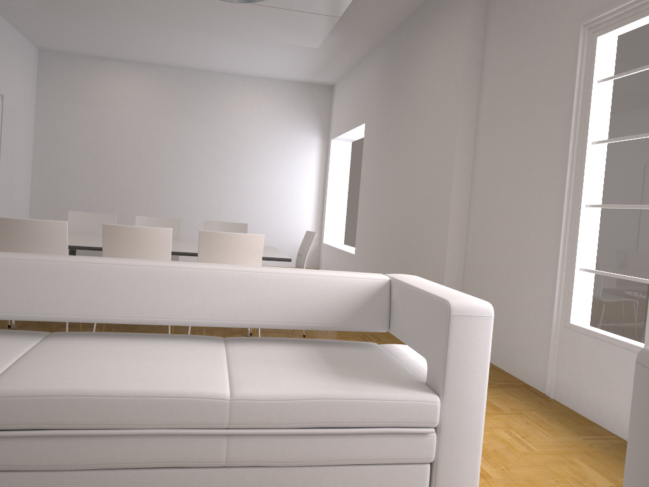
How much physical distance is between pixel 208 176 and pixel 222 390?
8.77 metres

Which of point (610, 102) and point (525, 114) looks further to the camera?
point (525, 114)

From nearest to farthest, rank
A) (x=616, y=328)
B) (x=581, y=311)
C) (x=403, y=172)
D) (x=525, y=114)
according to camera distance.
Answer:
(x=616, y=328) → (x=581, y=311) → (x=525, y=114) → (x=403, y=172)

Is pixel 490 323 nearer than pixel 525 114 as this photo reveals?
Yes

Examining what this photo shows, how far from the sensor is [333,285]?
101 inches

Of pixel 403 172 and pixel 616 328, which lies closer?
pixel 616 328

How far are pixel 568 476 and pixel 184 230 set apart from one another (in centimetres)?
860

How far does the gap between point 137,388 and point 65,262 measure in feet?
2.67

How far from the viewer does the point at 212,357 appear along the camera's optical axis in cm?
223

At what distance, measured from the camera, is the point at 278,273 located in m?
2.54

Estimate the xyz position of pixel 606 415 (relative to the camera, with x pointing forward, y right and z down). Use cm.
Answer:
(327, 164, 107)

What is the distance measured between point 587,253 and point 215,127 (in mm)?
7903

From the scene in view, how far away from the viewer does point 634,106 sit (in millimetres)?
3288

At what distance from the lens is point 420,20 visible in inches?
246

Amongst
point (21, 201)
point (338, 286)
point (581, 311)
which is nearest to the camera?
point (338, 286)

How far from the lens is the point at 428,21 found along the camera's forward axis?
601 centimetres

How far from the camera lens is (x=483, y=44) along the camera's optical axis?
5.11 m

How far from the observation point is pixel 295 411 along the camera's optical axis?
74.7 inches

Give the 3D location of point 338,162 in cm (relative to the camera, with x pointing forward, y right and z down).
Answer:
(1056, 26, -131)

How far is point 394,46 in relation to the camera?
23.3 feet

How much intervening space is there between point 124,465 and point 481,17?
473 centimetres

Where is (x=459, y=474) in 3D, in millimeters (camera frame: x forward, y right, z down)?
(2045, 490, 884)

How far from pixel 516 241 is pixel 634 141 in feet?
4.15
